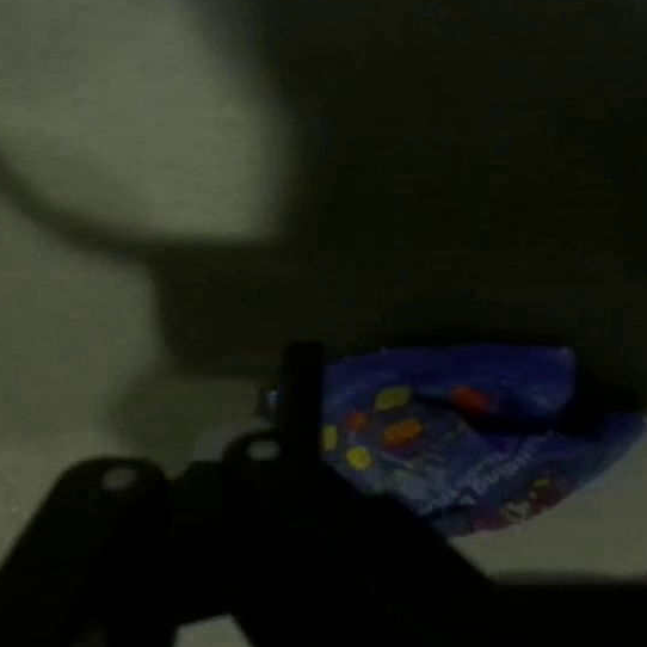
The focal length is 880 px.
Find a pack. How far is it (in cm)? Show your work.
Location: (469, 443)
Endpoints: (478, 342), (484, 531)
Span in pixels = √((484 - 478)² + (531 - 342)²) = 189 px
True span ≈ 4.0 cm
Depth = focal length × true span / span in pixels = 880 × 4.0 / 189 = 18.6 cm
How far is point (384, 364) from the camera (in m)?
0.188
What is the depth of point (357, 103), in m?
0.164
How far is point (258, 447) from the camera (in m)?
0.120
